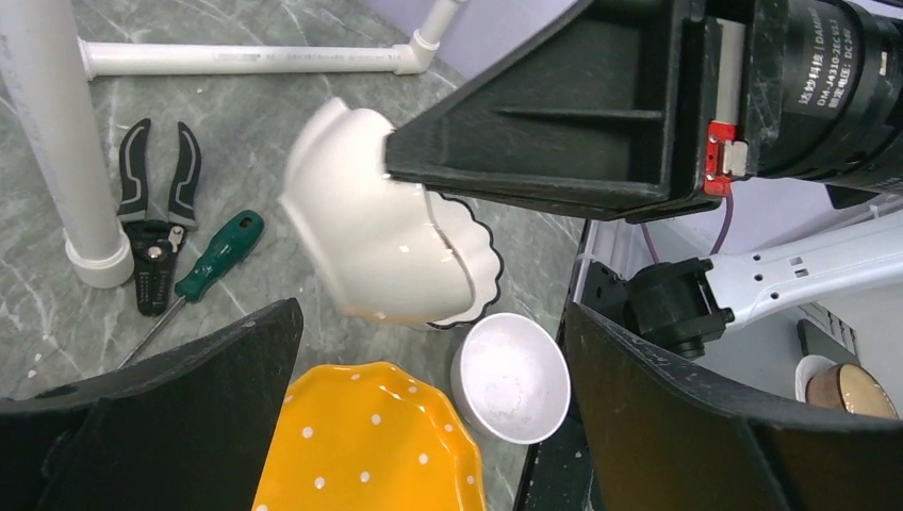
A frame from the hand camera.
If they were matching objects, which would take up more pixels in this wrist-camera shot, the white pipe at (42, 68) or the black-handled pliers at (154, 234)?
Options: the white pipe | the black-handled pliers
the white pipe
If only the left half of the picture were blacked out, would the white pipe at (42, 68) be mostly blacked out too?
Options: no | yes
yes
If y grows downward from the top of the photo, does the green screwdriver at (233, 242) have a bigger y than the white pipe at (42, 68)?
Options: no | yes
yes
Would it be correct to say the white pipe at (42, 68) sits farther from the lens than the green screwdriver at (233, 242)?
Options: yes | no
no
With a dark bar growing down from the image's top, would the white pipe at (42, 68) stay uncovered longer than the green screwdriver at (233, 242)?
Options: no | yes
no
